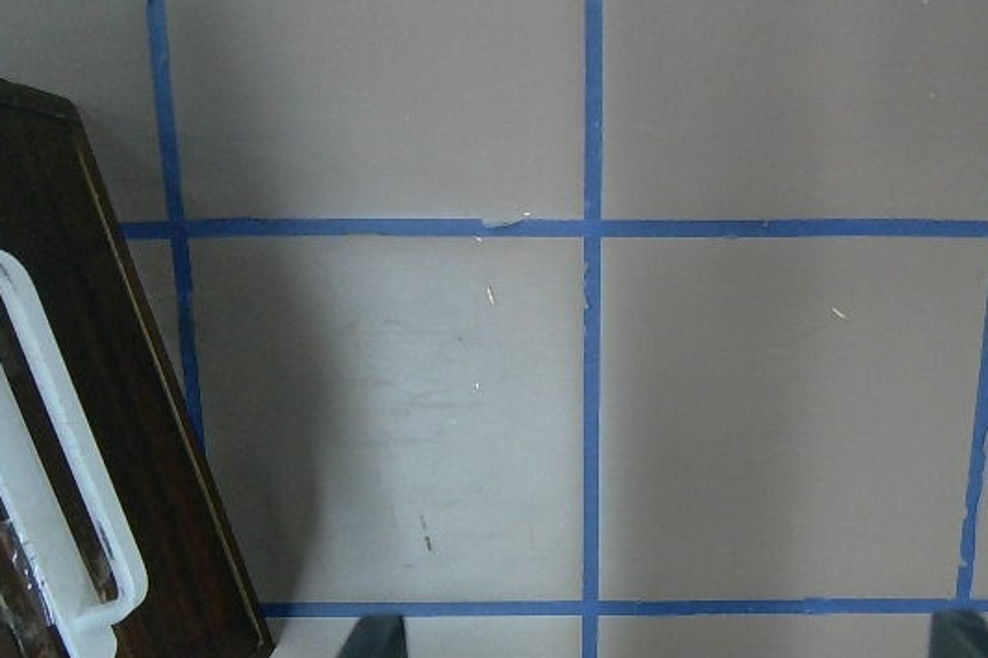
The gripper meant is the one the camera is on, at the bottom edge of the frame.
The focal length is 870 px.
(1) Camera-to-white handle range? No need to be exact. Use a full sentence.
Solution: In this image, the depth of the white handle is roughly 37 cm.
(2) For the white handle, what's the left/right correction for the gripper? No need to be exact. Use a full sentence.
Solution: In the left-right direction, the white handle is displaced from the claw by 24 cm to the left.
